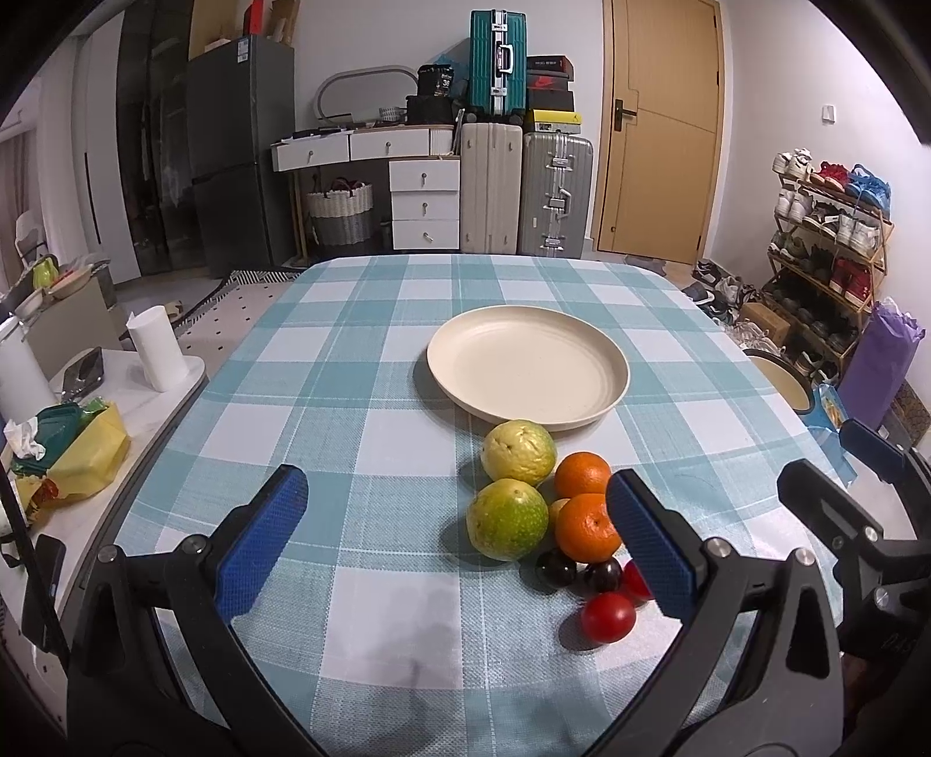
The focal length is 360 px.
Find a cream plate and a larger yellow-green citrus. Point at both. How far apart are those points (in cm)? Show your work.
Cream plate: at (544, 366), depth ≈ 36.0 cm
Larger yellow-green citrus: at (518, 450), depth ≈ 22.1 cm
Difference across the image ≈ 7.3 cm
Depth difference = 36.0 − 22.1 = 13.9 cm
Total distance = √(difference across the image² + depth difference²) = √(7.3² + 13.9²) = 15.7 cm
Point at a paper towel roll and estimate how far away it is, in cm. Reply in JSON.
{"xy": [150, 329], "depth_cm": 39.1}
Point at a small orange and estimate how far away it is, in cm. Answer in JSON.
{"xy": [586, 534], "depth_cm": 16.8}
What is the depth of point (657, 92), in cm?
150.9
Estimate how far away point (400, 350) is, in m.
0.389
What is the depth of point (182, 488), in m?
0.219
